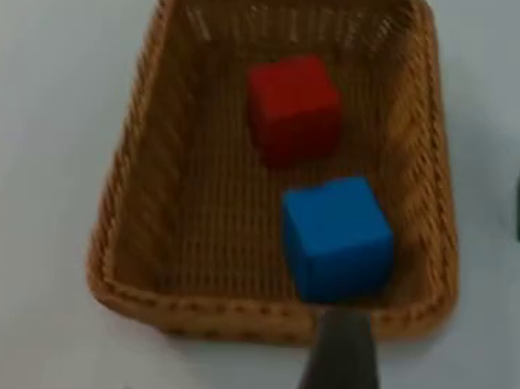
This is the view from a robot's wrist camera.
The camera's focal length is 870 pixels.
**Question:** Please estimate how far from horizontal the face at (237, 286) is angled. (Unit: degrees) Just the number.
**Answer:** 4

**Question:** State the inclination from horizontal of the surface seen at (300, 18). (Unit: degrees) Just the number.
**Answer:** 74

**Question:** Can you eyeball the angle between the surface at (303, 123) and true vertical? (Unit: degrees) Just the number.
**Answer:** 2

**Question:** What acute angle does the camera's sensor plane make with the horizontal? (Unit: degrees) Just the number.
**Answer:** 40

